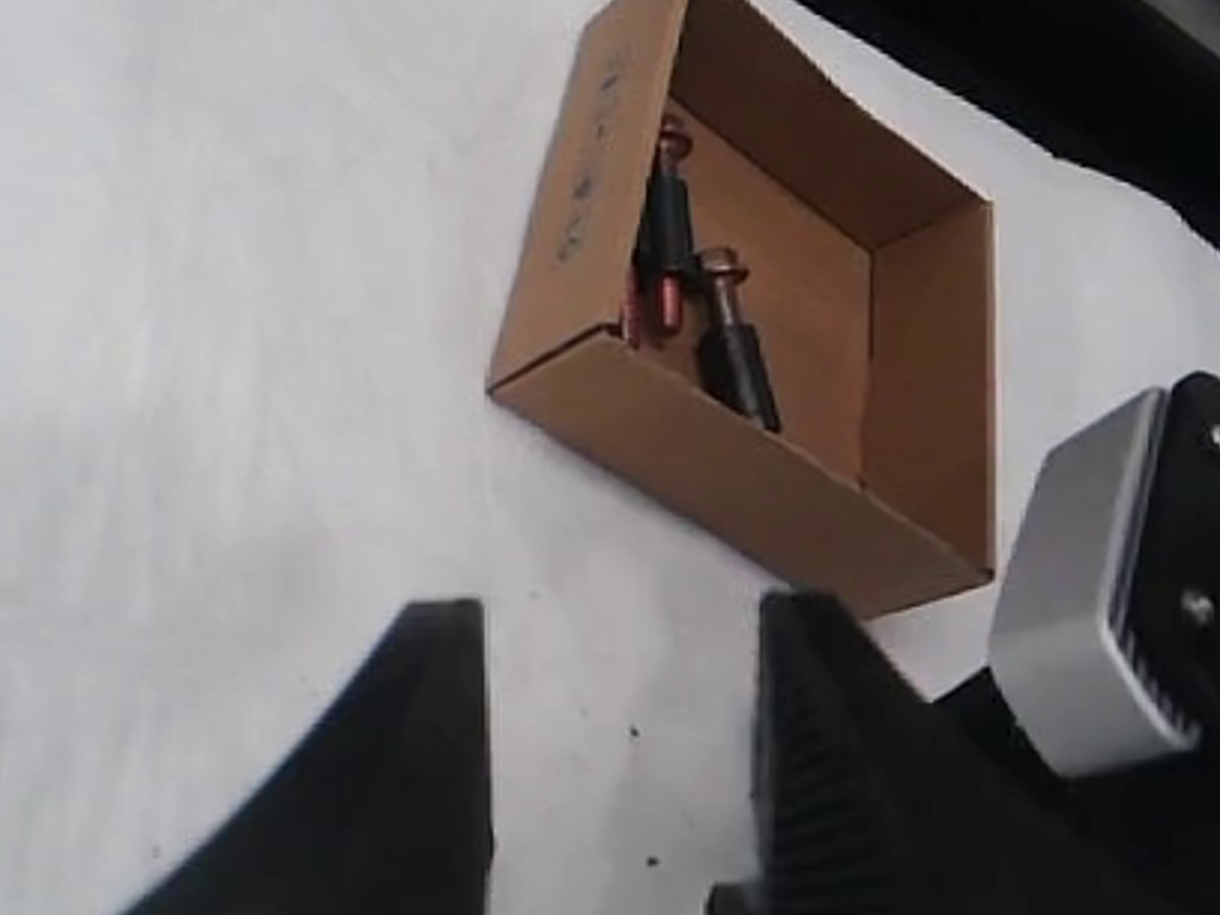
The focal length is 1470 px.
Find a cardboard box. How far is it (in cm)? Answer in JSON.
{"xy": [868, 500], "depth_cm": 39.6}
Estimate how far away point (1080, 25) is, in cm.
68.1
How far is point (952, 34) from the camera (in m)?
0.680
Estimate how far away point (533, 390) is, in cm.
37.7
